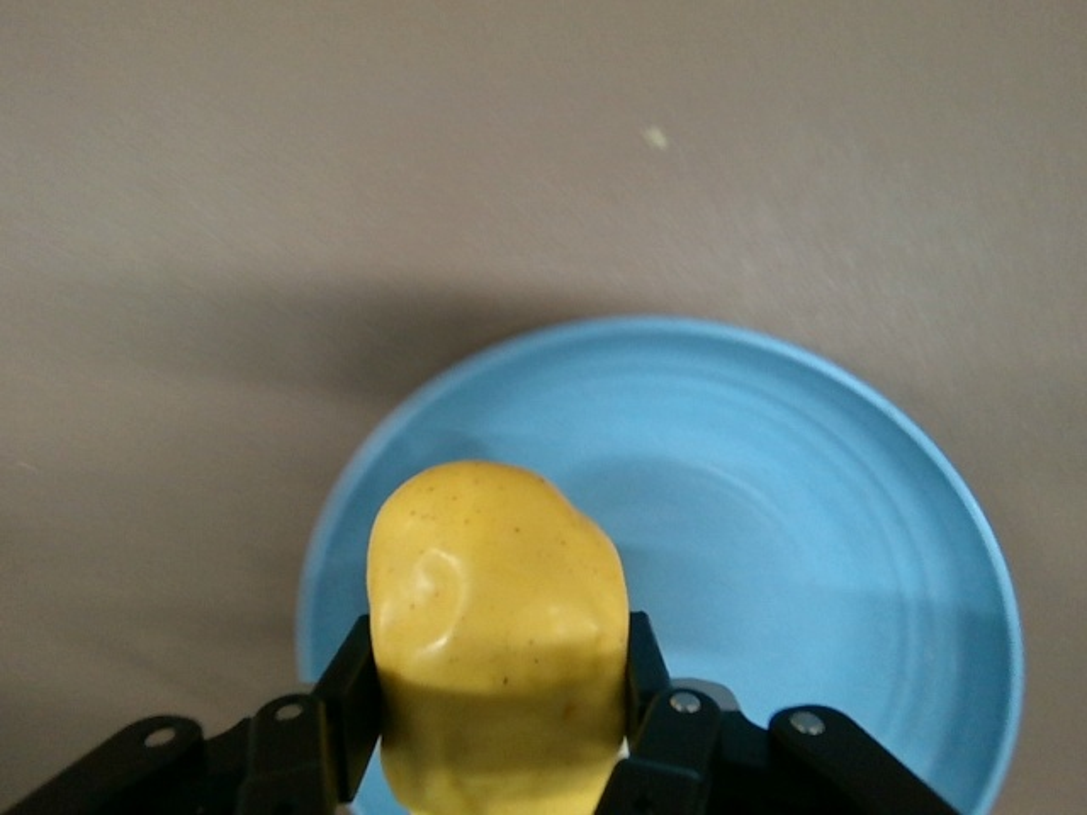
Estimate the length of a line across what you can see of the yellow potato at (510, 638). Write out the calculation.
True size ~ 5.1 cm
Opposite edges: (372, 638), (625, 638)
Apparent size = 625 - 372 = 253 px
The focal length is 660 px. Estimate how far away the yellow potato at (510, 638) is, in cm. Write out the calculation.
Depth = focal length * true size / apparent size = 660 * 5.1 / 253 = 13.3 cm
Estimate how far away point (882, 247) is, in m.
0.178
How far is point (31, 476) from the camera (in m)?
0.219
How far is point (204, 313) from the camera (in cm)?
20.4
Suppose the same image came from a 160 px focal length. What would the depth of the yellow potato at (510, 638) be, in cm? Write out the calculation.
Depth = focal length * true size / apparent size = 160 * 5.1 / 253 = 3.2 cm
